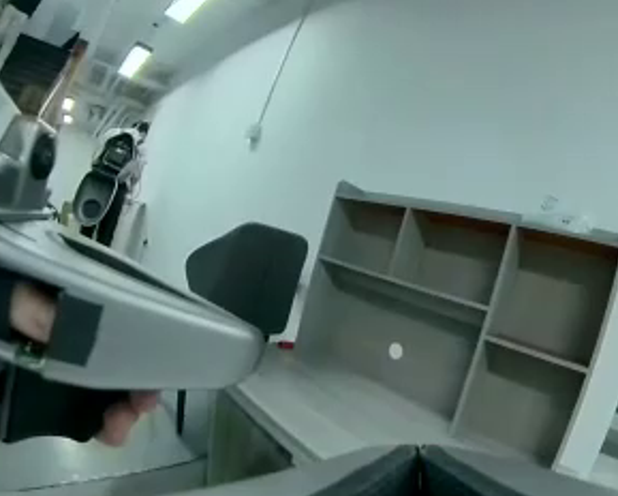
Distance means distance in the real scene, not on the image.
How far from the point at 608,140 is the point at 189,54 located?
4501 mm

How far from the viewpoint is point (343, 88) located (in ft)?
4.73

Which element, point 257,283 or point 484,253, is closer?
point 484,253

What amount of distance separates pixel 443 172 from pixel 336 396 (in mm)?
740

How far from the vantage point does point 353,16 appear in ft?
5.11

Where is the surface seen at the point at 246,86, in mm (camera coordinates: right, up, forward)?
(-474, 1120, 2286)

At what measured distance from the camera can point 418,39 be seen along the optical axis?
1.16 meters

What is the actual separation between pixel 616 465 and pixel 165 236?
13.785ft

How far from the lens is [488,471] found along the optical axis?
2.60 inches

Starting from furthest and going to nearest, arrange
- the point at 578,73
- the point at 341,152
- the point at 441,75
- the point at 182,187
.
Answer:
the point at 182,187
the point at 341,152
the point at 441,75
the point at 578,73

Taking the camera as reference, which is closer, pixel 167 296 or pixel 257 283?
pixel 167 296

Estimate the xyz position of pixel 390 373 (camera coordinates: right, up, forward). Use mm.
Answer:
(239, -392, 939)

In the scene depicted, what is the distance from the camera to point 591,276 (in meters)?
0.56

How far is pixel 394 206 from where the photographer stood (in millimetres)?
922

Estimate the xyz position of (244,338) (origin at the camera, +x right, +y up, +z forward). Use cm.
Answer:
(-2.4, -3.2, 11.7)

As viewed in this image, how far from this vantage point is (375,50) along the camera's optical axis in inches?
52.95

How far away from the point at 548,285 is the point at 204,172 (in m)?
2.35

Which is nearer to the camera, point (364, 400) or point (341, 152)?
point (364, 400)

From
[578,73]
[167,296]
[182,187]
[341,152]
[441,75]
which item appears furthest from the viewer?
[182,187]

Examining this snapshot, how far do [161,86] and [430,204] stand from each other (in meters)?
5.11

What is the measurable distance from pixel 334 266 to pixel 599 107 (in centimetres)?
95.1

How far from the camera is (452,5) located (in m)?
1.08

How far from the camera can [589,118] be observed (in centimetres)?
62.3
